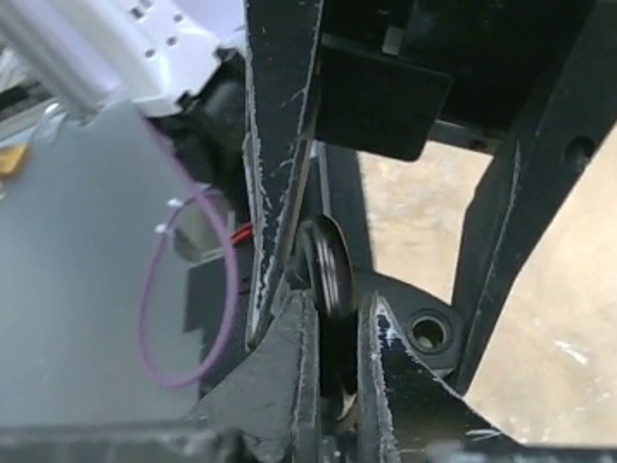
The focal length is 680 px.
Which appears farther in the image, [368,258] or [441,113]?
[368,258]

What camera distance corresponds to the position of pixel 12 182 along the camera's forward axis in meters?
0.86

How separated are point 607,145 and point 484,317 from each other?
14.05 inches

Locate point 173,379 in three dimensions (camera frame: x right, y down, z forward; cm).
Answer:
(-10.5, 11.6, 54.4)

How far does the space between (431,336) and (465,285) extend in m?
0.02

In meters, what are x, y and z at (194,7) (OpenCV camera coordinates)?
(-0.132, -0.261, 0.798)

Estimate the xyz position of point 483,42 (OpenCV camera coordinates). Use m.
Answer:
(0.047, -0.051, 0.180)

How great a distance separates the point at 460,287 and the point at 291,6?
9.5 centimetres

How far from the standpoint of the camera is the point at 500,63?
18.5cm

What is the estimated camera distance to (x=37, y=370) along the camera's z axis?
0.63 m

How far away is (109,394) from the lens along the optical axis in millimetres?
568

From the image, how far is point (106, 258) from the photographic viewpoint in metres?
0.68

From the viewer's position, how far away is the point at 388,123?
219 millimetres

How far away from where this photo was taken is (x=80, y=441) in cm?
3.5

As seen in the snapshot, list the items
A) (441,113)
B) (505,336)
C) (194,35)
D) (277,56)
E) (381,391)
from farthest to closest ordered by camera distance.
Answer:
1. (194,35)
2. (505,336)
3. (441,113)
4. (277,56)
5. (381,391)

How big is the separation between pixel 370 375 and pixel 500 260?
0.10 meters

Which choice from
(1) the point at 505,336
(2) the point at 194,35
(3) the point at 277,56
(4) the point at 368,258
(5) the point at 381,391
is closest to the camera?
(5) the point at 381,391

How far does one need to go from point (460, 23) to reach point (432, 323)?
0.08 meters

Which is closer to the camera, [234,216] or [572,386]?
[572,386]

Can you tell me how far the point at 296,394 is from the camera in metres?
0.09

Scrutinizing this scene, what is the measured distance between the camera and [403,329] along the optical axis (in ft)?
0.59

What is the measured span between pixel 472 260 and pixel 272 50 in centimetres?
8.2
